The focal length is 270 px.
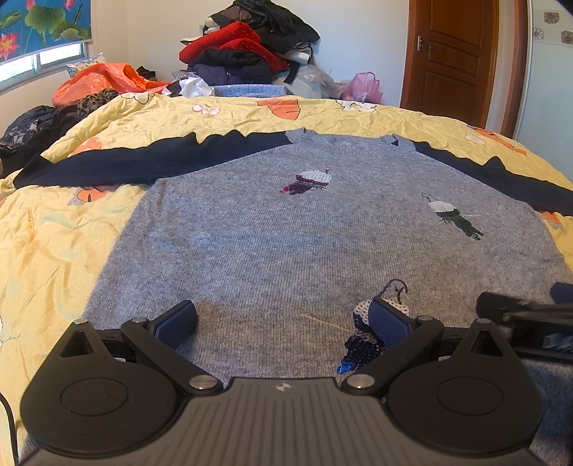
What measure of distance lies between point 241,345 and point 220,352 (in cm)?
1.1

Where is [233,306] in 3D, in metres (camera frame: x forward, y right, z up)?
(0.144, -0.027, -0.037)

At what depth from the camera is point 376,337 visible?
0.419 ft

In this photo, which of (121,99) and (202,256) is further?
(121,99)

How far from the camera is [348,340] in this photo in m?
0.128

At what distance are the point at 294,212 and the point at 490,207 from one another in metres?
0.226

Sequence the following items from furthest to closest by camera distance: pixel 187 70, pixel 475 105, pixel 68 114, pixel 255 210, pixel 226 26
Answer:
1. pixel 475 105
2. pixel 187 70
3. pixel 226 26
4. pixel 68 114
5. pixel 255 210

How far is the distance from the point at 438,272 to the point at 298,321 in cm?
10.5

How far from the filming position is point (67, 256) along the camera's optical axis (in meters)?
0.171

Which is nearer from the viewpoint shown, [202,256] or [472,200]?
[202,256]

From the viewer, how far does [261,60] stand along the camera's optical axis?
1.362 metres

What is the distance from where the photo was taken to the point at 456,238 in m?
0.192

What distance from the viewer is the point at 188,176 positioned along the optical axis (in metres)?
0.257

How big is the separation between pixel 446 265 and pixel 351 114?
0.417m

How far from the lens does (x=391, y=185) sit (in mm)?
259

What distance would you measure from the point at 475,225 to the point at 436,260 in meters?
0.084

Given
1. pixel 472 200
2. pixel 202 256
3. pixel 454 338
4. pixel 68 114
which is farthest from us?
pixel 68 114

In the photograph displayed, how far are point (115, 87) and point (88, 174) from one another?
0.622 metres

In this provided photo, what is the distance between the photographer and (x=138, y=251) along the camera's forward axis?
0.571 ft

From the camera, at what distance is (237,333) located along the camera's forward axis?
5.14 inches

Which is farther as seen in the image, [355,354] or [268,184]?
[268,184]

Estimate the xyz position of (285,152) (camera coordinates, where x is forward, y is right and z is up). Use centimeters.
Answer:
(31.8, 0.3, 10.5)

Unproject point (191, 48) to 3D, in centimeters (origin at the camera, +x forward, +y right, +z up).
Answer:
(137.1, -60.2, 125.9)
